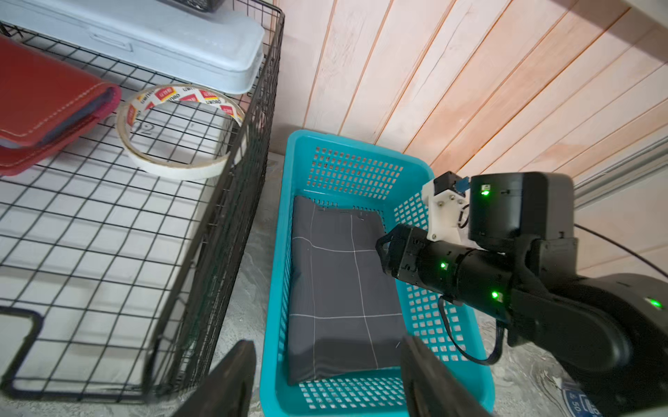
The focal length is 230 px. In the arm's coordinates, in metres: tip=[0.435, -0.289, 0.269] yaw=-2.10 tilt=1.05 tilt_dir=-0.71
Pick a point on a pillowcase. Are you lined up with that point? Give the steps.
Pillowcase: pixel (340, 281)
Spot straight below the gripper: (280, 356)
Error right in the picture ≈ 0.085 m
Error up in the picture ≈ 0.091 m
Picture right, in the arm's axes = (cos(yaw), sin(yaw)) = (cos(-2.10), sin(-2.10)) = (-0.505, -0.863)
Picture up, in the arm's axes = (-sin(yaw), cos(yaw)) = (0.863, -0.505)
Move = error right × picture right + error up × picture up = 0.085 × (-0.505, -0.863) + 0.091 × (0.863, -0.505) = (0.036, -0.119) m
Target = tip + move = (0.435, -0.289) + (0.036, -0.119) = (0.471, -0.408) m
Distance to move = √(0.036² + (-0.119)²) = 0.124 m
Lined up (within 0.02 m)? 0.124 ≥ 0.02, so no
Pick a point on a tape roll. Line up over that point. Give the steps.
Tape roll: pixel (180, 133)
Spot straight below the gripper: (280, 356)
Error right in the picture ≈ -0.104 m
Error up in the picture ≈ 0.135 m
Picture right, in the arm's axes = (cos(yaw), sin(yaw)) = (cos(-2.10), sin(-2.10)) = (-0.505, -0.863)
Picture up, in the arm's axes = (-sin(yaw), cos(yaw)) = (0.863, -0.505)
Move = error right × picture right + error up × picture up = -0.104 × (-0.505, -0.863) + 0.135 × (0.863, -0.505) = (0.169, 0.022) m
Target = tip + move = (0.435, -0.289) + (0.169, 0.022) = (0.604, -0.267) m
Distance to move = √(0.169² + 0.022²) = 0.170 m
Lined up before moving (within 0.02 m)? 0.170 ≥ 0.02, so no
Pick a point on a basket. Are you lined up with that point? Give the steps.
Basket: pixel (280, 252)
Spot straight below the gripper: (280, 356)
Error right in the picture ≈ -0.010 m
Error up in the picture ≈ 0.097 m
Picture right, in the arm's axes = (cos(yaw), sin(yaw)) = (cos(-2.10), sin(-2.10)) = (-0.505, -0.863)
Picture up, in the arm's axes = (-sin(yaw), cos(yaw)) = (0.863, -0.505)
Move = error right × picture right + error up × picture up = -0.010 × (-0.505, -0.863) + 0.097 × (0.863, -0.505) = (0.089, -0.040) m
Target = tip + move = (0.435, -0.289) + (0.089, -0.040) = (0.524, -0.329) m
Distance to move = √(0.089² + (-0.040)²) = 0.098 m
Lined up (within 0.02 m)? 0.098 ≥ 0.02, so no
